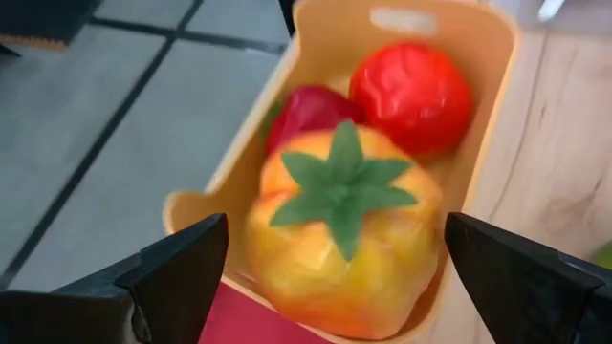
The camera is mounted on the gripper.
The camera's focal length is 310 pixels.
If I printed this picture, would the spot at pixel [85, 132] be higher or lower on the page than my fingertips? Higher
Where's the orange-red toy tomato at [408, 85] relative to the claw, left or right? Right
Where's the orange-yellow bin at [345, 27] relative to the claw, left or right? Right
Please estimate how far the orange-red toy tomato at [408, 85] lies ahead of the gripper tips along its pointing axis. 3.8 in
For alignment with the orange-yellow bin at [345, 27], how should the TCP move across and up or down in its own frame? 0.7 in to the right, 3.2 in up
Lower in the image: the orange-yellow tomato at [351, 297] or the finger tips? The orange-yellow tomato at [351, 297]
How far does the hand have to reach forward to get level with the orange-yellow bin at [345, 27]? 6.5 in
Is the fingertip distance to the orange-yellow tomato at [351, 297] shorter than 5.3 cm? Yes
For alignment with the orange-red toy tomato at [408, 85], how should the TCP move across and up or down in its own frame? 2.0 in to the right, 1.7 in up
